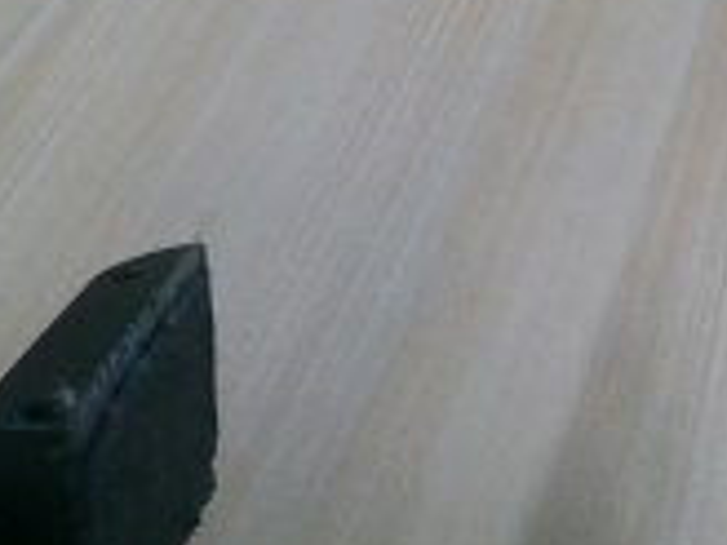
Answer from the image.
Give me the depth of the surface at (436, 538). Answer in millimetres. 140 mm.
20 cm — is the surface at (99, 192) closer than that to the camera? Yes.
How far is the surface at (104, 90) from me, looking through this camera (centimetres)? 18.4 cm.
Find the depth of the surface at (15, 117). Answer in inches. 7.2 in.
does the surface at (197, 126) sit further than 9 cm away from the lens Yes.
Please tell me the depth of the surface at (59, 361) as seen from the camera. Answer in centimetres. 7.8 cm.
